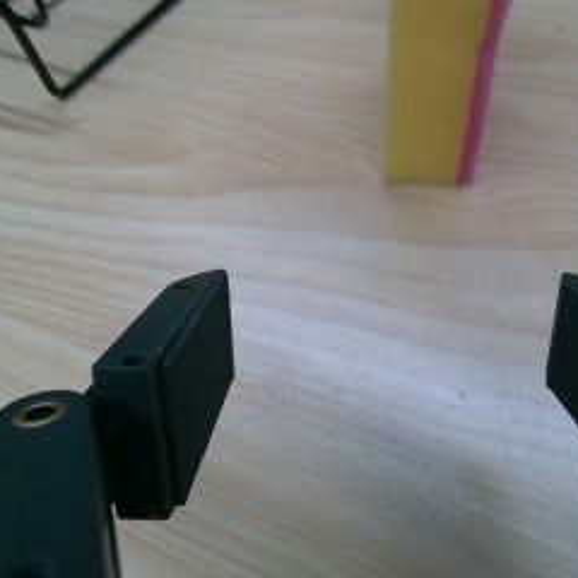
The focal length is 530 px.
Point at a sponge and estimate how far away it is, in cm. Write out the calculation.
Position in the image: (437, 83)
Edge pixels: (389, 89), (490, 93)
Apparent size = √((490 - 389)² + (93 - 89)²) = 101 px
Actual size ≈ 2.8 cm
Depth = focal length × actual size / apparent size = 530 × 2.8 / 101 = 14.7 cm
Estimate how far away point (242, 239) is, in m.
0.173
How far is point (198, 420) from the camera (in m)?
0.082
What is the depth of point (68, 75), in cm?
22.8
